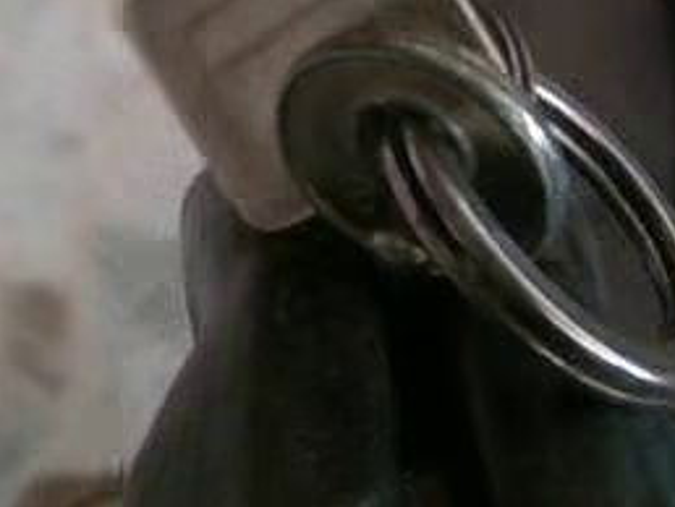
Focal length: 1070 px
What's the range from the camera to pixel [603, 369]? approximately 6.3cm
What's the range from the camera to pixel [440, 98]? approximately 7.0cm
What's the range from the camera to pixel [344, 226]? approximately 7.2cm
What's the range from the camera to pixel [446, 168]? approximately 6.5cm
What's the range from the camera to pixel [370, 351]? approximately 6.5cm
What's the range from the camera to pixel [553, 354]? approximately 6.2cm
